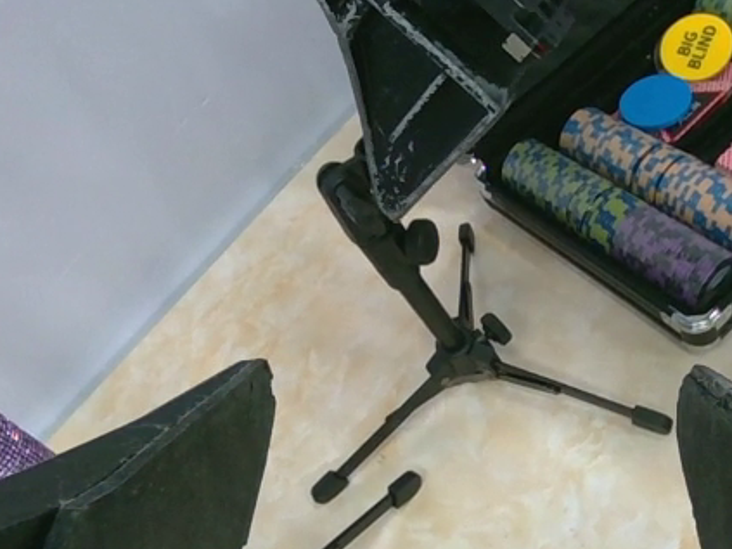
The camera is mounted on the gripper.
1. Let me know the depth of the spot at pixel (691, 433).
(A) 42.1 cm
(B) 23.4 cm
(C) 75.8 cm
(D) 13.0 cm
D
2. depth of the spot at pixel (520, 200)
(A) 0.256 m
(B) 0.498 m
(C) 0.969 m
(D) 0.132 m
B
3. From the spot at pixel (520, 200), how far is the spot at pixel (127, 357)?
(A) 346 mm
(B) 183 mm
A
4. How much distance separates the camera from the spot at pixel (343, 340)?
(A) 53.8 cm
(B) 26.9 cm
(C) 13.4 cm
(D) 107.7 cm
A
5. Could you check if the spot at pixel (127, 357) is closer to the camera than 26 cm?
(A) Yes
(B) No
B
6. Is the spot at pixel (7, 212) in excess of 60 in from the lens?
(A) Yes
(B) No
B
